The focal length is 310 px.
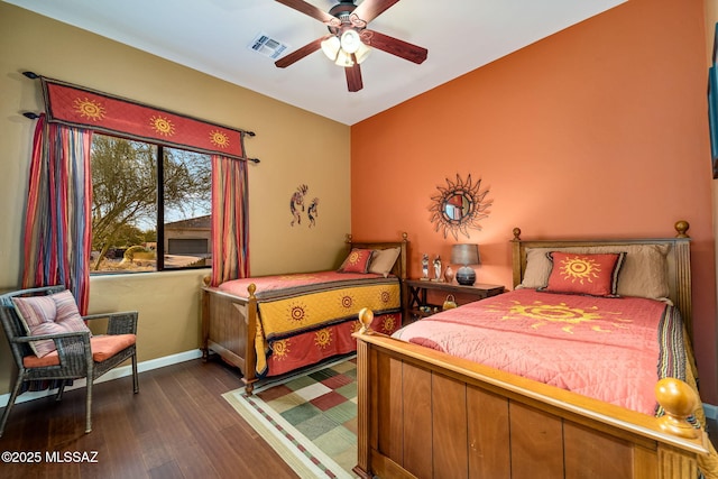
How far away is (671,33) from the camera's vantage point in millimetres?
2223

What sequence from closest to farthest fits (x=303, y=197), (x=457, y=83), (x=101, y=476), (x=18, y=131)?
1. (x=101, y=476)
2. (x=18, y=131)
3. (x=457, y=83)
4. (x=303, y=197)

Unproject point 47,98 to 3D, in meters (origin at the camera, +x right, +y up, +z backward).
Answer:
(-2.41, 1.10, -2.37)

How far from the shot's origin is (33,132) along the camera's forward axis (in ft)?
7.73

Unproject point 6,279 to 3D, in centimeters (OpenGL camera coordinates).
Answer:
(-259, -30, -224)

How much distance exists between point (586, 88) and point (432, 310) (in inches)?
99.2

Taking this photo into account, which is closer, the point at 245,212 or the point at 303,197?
the point at 245,212

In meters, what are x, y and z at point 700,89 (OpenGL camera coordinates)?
(2.38, 1.05, -2.13)

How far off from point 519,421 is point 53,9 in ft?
13.3

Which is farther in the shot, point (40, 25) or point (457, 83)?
point (457, 83)

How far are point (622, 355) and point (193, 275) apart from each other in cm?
340

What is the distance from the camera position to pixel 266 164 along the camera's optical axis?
376 centimetres

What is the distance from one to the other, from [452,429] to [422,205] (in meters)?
2.92

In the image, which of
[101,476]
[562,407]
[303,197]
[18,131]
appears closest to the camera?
[562,407]

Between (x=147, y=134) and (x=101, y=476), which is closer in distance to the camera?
(x=101, y=476)

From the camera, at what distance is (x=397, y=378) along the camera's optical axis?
139 centimetres

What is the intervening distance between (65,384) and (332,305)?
7.16 ft

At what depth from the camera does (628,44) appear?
7.84 ft

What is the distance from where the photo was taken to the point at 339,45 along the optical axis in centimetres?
224

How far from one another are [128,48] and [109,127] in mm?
807

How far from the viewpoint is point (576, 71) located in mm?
2633

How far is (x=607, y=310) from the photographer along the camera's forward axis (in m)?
1.72

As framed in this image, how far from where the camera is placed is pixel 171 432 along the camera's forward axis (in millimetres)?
1934
